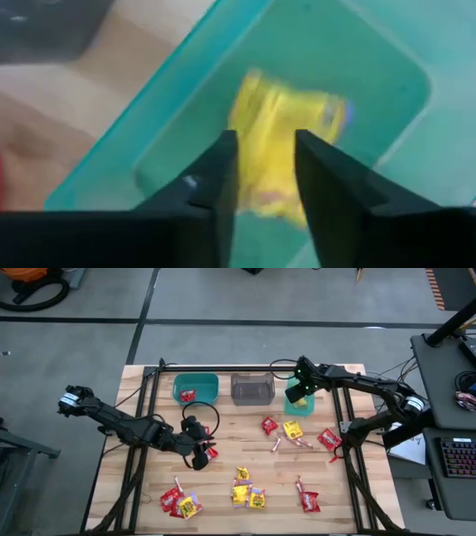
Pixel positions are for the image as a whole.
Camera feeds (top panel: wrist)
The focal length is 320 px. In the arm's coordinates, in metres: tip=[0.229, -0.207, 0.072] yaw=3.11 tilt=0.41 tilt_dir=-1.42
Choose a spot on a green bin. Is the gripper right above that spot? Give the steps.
Green bin: pixel (463, 57)
Where the gripper would land: (272, 138)
Gap right in the image ≈ 0.113 m
Gap up in the image ≈ 0.044 m
Image right, in the arm's axes = (cos(yaw), sin(yaw)) = (cos(3.11), sin(3.11)) = (-1.000, 0.032)
Image up, in the arm's axes = (-sin(yaw), cos(yaw)) = (-0.032, -1.000)
Move = gap right * image right + gap up * image up = 0.113 * (-1.000, 0.032) + 0.044 * (-0.032, -1.000) = (-0.114, -0.040) m
Target = tip + move = (0.229, -0.207) + (-0.114, -0.040) = (0.115, -0.247) m
Length of the move = sqrt((-0.114)^2 + (-0.040)^2) = 0.121 m
Lined up (within 0.02 m)? 0.121 >= 0.02, so no
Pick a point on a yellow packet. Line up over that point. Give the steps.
Yellow packet: pixel (276, 149)
Where the gripper would land: (272, 138)
Gap right in the image ≈ 0.002 m
Gap up in the image ≈ -0.006 m
Image right, in the arm's axes = (cos(yaw), sin(yaw)) = (cos(3.11), sin(3.11)) = (-1.000, 0.032)
Image up, in the arm's axes = (-sin(yaw), cos(yaw)) = (-0.032, -1.000)
Move = gap right * image right + gap up * image up = 0.002 * (-1.000, 0.032) + (-0.006) * (-0.032, -1.000) = (-0.002, 0.006) m
Target = tip + move = (0.229, -0.207) + (-0.002, 0.006) = (0.227, -0.201) m
Length of the move = sqrt((-0.002)^2 + 0.006^2) = 0.006 m
Lined up already (within 0.02 m)? 0.006 < 0.02, so yes
